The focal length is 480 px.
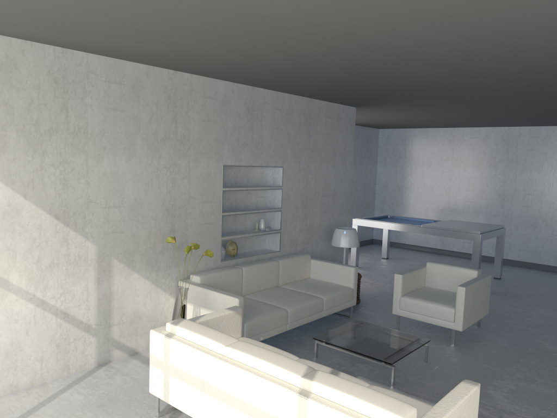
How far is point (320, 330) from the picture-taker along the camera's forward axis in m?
5.01

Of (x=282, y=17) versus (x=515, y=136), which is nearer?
(x=282, y=17)

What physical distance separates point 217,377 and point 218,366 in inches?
2.9

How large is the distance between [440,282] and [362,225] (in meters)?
2.69

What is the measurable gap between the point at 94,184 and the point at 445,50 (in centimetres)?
277

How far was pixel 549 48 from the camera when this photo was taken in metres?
3.03

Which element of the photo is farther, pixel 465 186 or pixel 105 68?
pixel 465 186

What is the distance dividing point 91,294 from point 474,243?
518cm

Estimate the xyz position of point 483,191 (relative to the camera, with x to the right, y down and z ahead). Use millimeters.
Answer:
(3835, -330, 9009)

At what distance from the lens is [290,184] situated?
5.67 m

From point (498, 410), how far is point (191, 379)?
2236mm

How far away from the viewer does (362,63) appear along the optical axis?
3681 millimetres

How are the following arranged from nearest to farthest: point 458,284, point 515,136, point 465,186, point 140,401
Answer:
point 140,401 → point 458,284 → point 515,136 → point 465,186

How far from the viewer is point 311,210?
6.03 m

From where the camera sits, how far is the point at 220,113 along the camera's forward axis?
4742 millimetres

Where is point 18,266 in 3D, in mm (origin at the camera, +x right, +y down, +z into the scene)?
(-1851, 409, 3438)

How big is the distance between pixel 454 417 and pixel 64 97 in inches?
130

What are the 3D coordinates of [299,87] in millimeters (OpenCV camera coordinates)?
(223, -1258, 5016)

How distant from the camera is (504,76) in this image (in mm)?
3989

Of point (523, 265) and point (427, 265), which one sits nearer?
point (427, 265)

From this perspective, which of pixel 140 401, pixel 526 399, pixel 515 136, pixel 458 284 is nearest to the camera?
pixel 140 401

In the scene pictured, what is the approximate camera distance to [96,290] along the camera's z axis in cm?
391

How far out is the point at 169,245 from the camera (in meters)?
4.42
